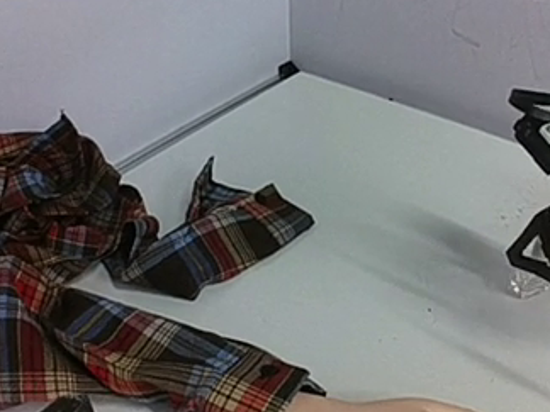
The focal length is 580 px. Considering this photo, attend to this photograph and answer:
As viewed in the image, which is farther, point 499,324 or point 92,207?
point 92,207

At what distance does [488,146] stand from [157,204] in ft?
1.364

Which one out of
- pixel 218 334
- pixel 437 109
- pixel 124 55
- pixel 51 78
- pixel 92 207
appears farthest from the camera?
pixel 437 109

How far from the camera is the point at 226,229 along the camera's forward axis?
22.01 inches

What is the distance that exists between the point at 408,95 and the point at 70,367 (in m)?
0.608

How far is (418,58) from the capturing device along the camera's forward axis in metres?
0.781

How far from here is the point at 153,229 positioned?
1.871 ft

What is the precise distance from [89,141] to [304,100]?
1.134 ft

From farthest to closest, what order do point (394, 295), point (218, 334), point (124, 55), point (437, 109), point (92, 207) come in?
1. point (437, 109)
2. point (124, 55)
3. point (92, 207)
4. point (394, 295)
5. point (218, 334)

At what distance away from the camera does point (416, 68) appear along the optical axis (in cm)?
79.2

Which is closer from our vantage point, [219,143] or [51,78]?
[51,78]

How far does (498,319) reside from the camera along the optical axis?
1.580 feet

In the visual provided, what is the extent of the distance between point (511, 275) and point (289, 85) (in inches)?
18.58

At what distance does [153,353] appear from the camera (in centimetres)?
42.8

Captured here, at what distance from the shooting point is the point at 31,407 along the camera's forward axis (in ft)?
1.421

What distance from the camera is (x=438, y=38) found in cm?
74.1

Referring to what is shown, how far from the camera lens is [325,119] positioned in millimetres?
776

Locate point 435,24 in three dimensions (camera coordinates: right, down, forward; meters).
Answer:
(0.217, -0.245, 0.736)

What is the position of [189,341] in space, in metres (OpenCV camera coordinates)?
(-0.066, 0.103, 0.431)

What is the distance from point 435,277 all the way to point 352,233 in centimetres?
10.2

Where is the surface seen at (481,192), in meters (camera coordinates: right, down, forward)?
(0.234, -0.013, 0.628)

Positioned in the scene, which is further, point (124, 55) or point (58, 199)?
point (124, 55)

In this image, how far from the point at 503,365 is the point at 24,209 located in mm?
449
